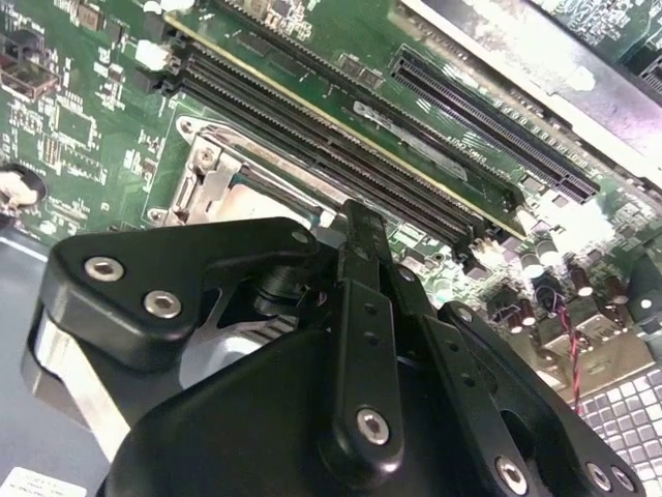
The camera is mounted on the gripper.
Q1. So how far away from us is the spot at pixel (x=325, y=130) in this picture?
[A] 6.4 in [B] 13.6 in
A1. A

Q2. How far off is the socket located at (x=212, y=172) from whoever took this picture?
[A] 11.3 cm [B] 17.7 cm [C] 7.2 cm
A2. B

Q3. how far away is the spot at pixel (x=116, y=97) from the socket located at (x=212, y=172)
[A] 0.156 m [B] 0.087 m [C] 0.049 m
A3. C

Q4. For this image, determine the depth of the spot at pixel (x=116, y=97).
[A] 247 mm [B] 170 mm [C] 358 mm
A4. B

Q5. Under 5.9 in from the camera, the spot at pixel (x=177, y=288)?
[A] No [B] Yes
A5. B

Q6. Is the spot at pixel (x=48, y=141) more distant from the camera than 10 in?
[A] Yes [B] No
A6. B

